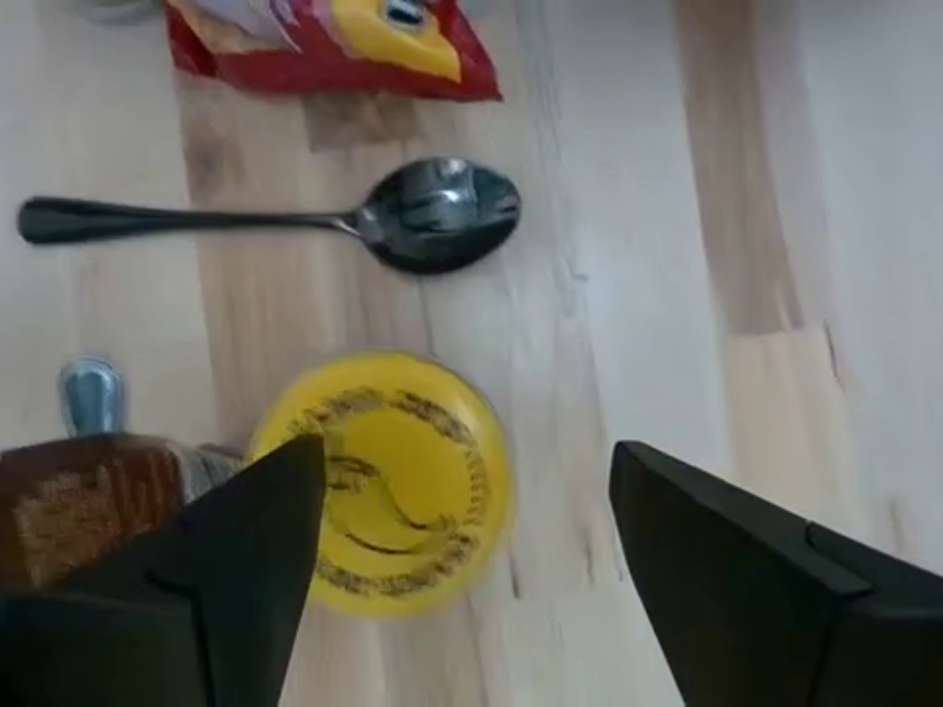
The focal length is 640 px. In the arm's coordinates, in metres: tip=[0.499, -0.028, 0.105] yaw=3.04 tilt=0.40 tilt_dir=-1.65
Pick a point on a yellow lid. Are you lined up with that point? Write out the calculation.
Yellow lid: at (380, 482)
Where the gripper would land: (470, 463)
Gap right in the image ~ -0.016 m
Gap up in the image ~ -0.004 m
Image right, in the arm's axes = (cos(yaw), sin(yaw)) = (cos(3.04), sin(3.04)) = (-0.995, 0.101)
Image up, in the arm's axes = (-sin(yaw), cos(yaw)) = (-0.101, -0.995)
Move = gap right * image right + gap up * image up = -0.016 * (-0.995, 0.101) + (-0.004) * (-0.101, -0.995) = (0.016, 0.002) m
Target = tip + move = (0.499, -0.028) + (0.016, 0.002) = (0.515, -0.026) m
Distance to move = sqrt(0.016**2 + 0.002**2) = 0.016 m
Lined up (within 0.02 m)? 0.016 < 0.02, so yes
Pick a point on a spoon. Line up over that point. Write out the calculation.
Spoon: at (446, 217)
Where the gripper would land: (470, 463)
Gap right in the image ~ 0.000 m
Gap up in the image ~ 0.067 m
Image right, in the arm's axes = (cos(yaw), sin(yaw)) = (cos(3.04), sin(3.04)) = (-0.995, 0.101)
Image up, in the arm's axes = (-sin(yaw), cos(yaw)) = (-0.101, -0.995)
Move = gap right * image right + gap up * image up = 0.000 * (-0.995, 0.101) + 0.067 * (-0.101, -0.995) = (-0.007, -0.067) m
Target = tip + move = (0.499, -0.028) + (-0.007, -0.067) = (0.492, -0.095) m
Distance to move = sqrt((-0.007)**2 + (-0.067)**2) = 0.067 m
Lined up already (within 0.02 m)? 0.067 >= 0.02, so no
